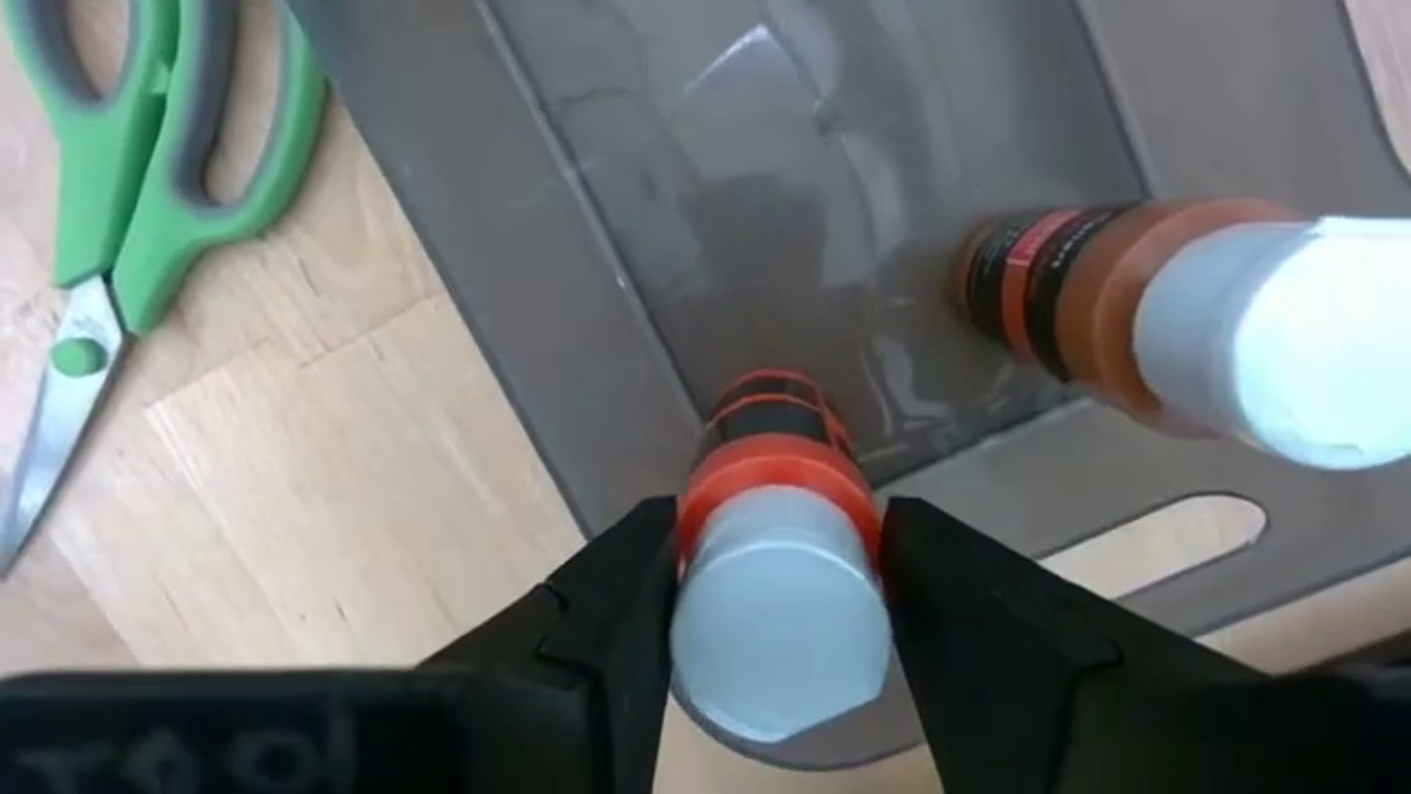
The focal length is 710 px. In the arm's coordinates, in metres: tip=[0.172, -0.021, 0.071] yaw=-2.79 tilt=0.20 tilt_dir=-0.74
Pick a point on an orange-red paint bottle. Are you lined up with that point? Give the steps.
Orange-red paint bottle: at (772, 629)
Going straight down, the gripper lands at: (778, 519)
Error right in the image ≈ -0.001 m
Error up in the image ≈ -0.002 m
Image right, in the arm's axes = (cos(yaw), sin(yaw)) = (cos(-2.79), sin(-2.79)) = (-0.939, -0.344)
Image up, in the arm's axes = (-sin(yaw), cos(yaw)) = (0.344, -0.939)
Move = error right × image right + error up × image up = -0.001 × (-0.939, -0.344) + (-0.002) × (0.344, -0.939) = (0.000, 0.002) m
New position = tip + move = (0.172, -0.021) + (0.000, 0.002) = (0.172, -0.019) m
Length of the move = √(0.000² + 0.002²) = 0.002 m
Lined up (within 0.02 m)? 0.002 < 0.02, so yes
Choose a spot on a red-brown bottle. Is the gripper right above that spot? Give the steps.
Red-brown bottle: at (1169, 312)
Going straight down, the gripper lands at: (778, 519)
Error right in the image ≈ 0.046 m
Error up in the image ≈ 0.033 m
Image right, in the arm's axes = (cos(yaw), sin(yaw)) = (cos(-2.79), sin(-2.79)) = (-0.939, -0.344)
Image up, in the arm's axes = (-sin(yaw), cos(yaw)) = (0.344, -0.939)
Move = error right × image right + error up × image up = 0.046 × (-0.939, -0.344) + 0.033 × (0.344, -0.939) = (-0.032, -0.047) m
New position = tip + move = (0.172, -0.021) + (-0.032, -0.047) = (0.140, -0.068) m
Length of the move = √((-0.032)² + (-0.047)²) = 0.057 m
Lined up (within 0.02 m)? 0.057 ≥ 0.02, so no
